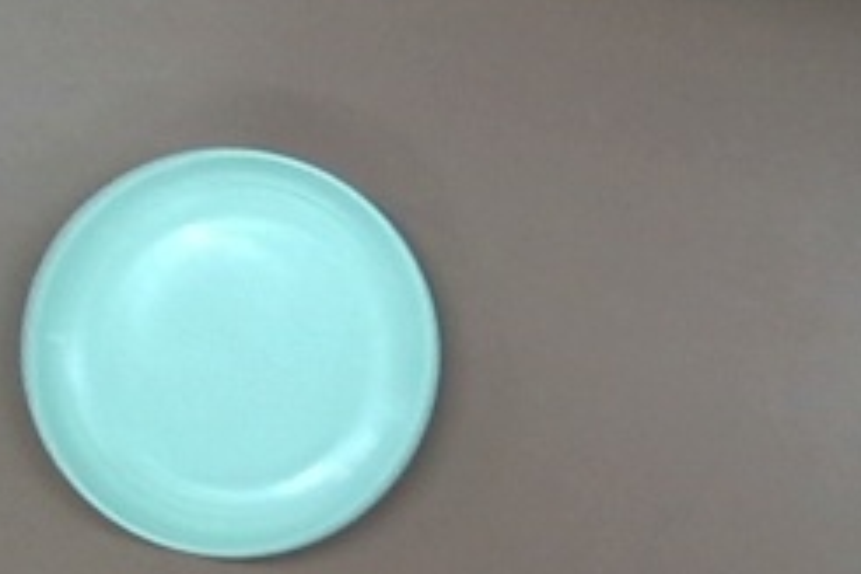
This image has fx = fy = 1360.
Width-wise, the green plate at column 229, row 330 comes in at 20.2 cm.
